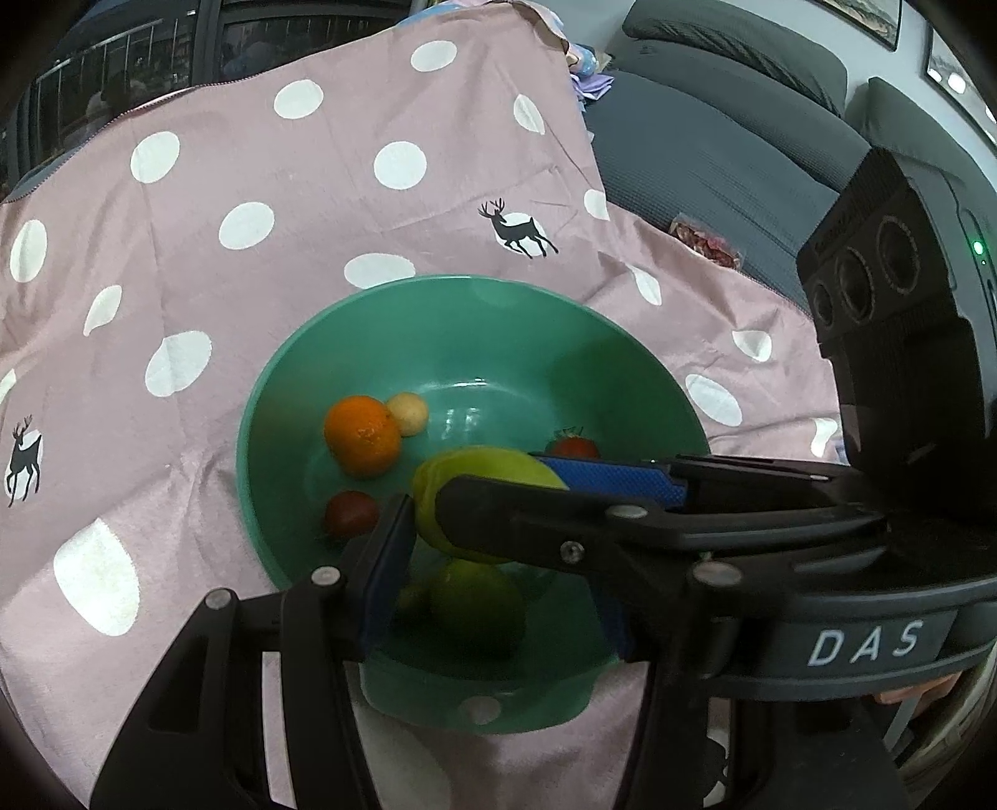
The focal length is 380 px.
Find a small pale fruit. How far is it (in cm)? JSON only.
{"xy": [406, 406], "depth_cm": 21.4}
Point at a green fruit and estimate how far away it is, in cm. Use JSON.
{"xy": [475, 603], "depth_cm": 14.0}
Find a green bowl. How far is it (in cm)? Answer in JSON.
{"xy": [510, 364], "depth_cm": 24.6}
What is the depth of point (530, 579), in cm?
17.4
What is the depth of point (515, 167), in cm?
43.2
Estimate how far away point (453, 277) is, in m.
0.210
